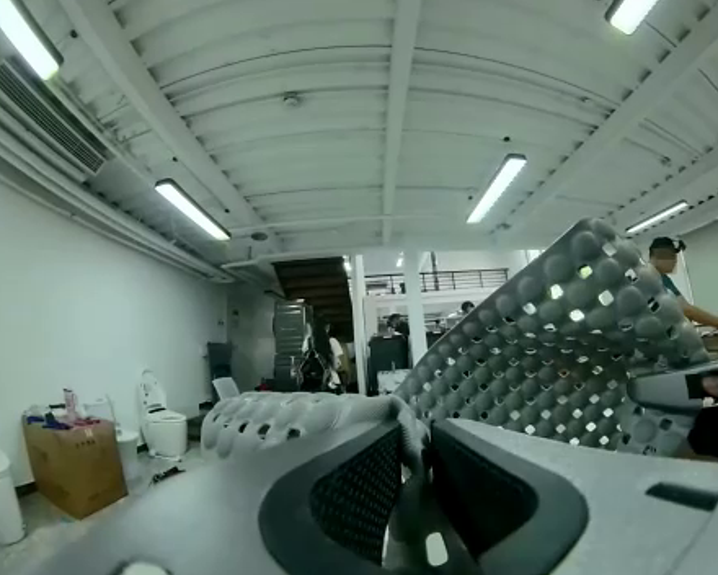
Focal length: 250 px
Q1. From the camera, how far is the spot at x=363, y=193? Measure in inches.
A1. 107.1 inches

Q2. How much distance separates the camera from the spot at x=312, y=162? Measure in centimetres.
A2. 222.1 centimetres

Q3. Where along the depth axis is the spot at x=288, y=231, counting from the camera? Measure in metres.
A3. 3.558 metres

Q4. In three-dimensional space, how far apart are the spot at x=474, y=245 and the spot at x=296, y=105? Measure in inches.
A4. 125.5 inches

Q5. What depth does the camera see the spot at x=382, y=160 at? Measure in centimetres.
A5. 218.9 centimetres

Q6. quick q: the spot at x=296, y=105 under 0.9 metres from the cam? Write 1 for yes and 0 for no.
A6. 0

